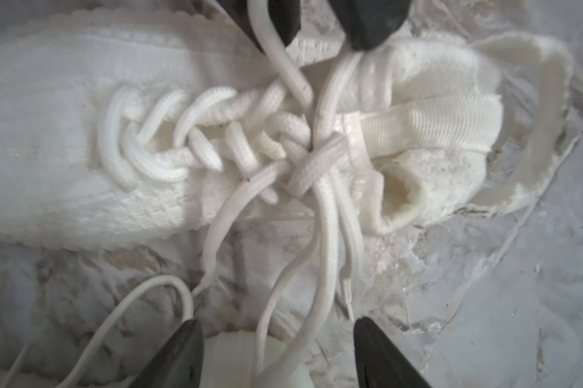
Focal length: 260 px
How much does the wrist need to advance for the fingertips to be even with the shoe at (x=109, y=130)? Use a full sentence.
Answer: The forward distance from the fingertips along the gripper's axis to the shoe at (x=109, y=130) is 1.5 cm.
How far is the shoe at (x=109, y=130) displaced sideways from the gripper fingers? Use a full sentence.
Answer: Relative to the jaws, the side-to-side position of the shoe at (x=109, y=130) is 5.2 cm left.
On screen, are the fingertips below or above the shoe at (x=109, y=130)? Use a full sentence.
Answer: The fingertips appear below the shoe at (x=109, y=130) in the image.
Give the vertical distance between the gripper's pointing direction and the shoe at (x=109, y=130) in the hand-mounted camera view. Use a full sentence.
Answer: The up/down offset of the shoe at (x=109, y=130) from the tool axis, in the end effector's frame, is 6.7 cm up.
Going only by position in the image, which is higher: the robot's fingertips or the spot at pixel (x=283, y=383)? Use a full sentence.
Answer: In the image, the robot's fingertips appear higher than the spot at pixel (x=283, y=383).
